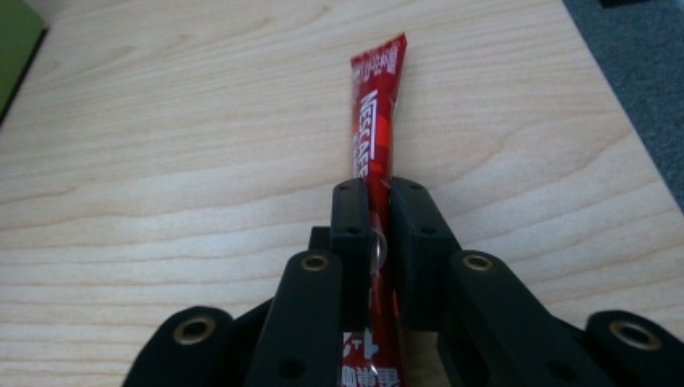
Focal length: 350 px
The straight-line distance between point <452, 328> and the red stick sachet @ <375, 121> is 2.6 inches.
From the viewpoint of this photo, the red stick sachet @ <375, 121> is 4.4 inches away.
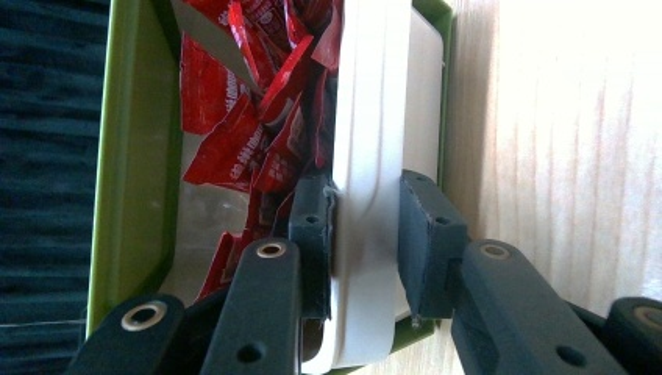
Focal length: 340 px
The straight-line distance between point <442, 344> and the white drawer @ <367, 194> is 3.5 inches.
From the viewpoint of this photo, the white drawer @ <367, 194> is 3.4 inches away.
